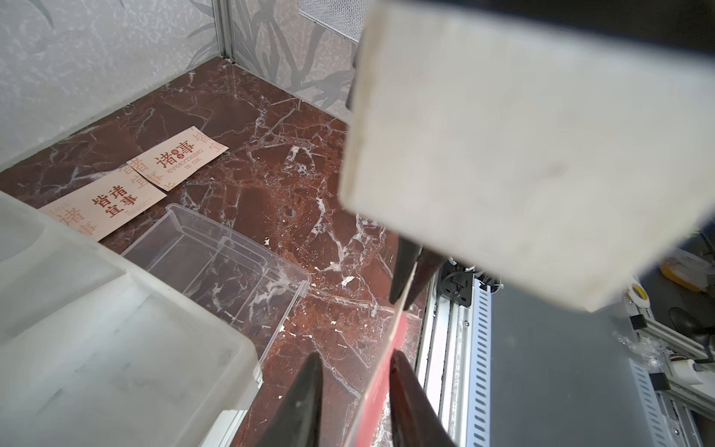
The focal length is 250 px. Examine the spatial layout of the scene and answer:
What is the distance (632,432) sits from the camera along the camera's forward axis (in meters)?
0.459

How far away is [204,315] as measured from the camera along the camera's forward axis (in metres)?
0.166

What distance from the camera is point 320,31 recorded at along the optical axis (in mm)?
638

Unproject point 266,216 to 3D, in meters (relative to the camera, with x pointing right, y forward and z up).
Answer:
(-0.171, 0.476, 0.010)

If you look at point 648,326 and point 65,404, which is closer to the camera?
point 65,404

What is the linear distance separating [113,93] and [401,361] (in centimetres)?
74.2

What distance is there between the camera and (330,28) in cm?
58.0

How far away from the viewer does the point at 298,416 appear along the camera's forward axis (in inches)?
2.57

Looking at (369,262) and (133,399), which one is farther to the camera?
(369,262)

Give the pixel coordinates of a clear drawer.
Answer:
(217, 262)

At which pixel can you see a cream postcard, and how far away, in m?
(113, 203), 0.409 m

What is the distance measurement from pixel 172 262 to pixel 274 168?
25.3 cm

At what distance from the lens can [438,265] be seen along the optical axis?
11.0cm

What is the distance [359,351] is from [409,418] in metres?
0.365

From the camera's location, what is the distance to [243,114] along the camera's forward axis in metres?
0.603

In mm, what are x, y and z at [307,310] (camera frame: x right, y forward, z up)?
(-80, 408, -135)

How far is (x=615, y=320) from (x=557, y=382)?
283 millimetres

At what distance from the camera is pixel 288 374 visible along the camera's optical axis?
355 mm

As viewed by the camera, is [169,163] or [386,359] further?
[169,163]
